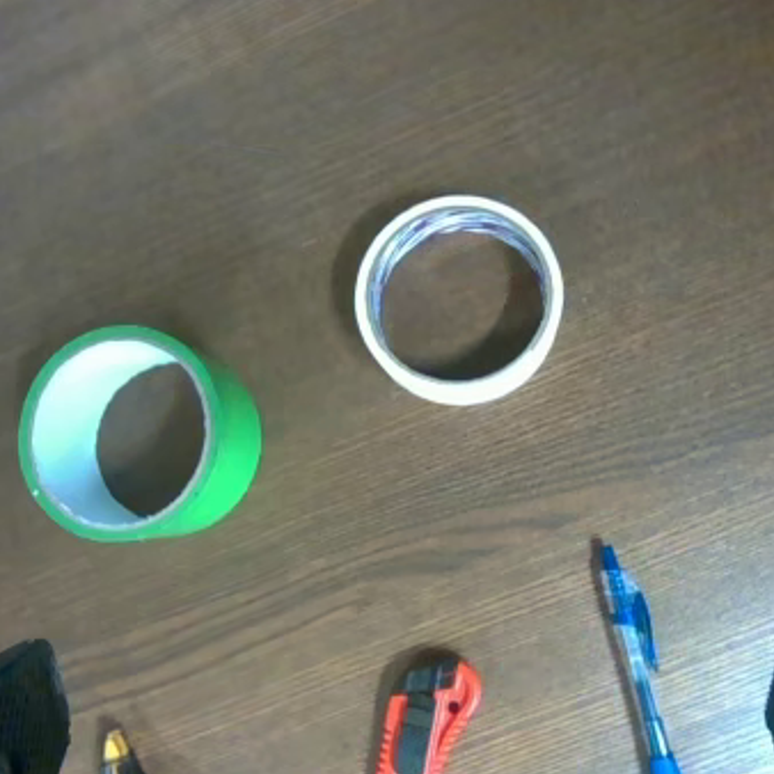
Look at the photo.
If you cut out the red box cutter and the green tape roll at (113, 353) and pasted them in a row reversing their left-to-right order, which would be leftmost, the red box cutter or the green tape roll at (113, 353)?
the red box cutter
From the camera's view, would pushing the red box cutter on its right side make it slide toward the green tape roll at (113, 353)?
yes
Scanning the photo from top to bottom, which of the white tape roll at (459, 214) or the green tape roll at (113, 353) would you reach first?
the white tape roll
